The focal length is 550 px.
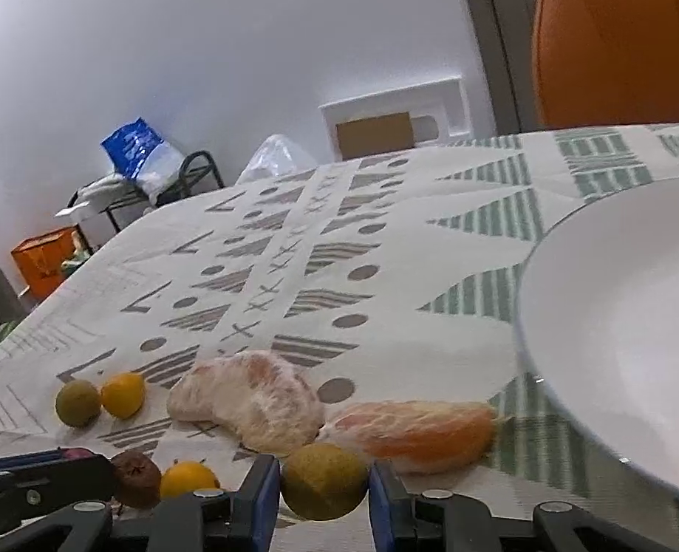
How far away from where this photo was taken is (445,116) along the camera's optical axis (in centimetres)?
162.2

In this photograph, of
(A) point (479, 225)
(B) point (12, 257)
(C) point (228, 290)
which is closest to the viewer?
(A) point (479, 225)

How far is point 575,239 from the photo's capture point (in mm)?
236

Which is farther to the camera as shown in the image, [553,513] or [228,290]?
[228,290]

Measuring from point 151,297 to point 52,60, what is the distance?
2.002m

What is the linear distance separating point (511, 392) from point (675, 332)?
0.079 meters

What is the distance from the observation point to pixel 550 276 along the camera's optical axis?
8.64 inches

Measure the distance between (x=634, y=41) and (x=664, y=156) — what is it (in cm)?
32.6

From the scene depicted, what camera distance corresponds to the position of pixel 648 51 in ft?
1.879

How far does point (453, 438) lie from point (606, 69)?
568mm

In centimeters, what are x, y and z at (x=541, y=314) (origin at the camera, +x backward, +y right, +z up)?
(-20.0, 7.7, -1.3)

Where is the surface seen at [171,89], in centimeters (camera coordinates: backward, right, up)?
(-184.4, -59.3, 67.9)

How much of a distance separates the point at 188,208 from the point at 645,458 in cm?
51.1

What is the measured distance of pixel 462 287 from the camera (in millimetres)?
279

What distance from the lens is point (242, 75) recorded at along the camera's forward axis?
1748 millimetres

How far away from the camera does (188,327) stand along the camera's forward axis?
1.086 feet

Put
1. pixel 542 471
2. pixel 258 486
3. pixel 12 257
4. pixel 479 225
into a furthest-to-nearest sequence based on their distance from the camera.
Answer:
pixel 12 257, pixel 479 225, pixel 542 471, pixel 258 486

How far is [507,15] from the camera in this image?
141.9 centimetres

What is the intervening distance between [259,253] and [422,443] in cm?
24.2

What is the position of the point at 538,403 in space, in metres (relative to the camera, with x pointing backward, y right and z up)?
(-0.199, 0.077, -0.048)

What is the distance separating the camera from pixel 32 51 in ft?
6.126

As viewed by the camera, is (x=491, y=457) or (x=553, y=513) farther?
(x=491, y=457)

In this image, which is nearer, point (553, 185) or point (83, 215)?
point (553, 185)
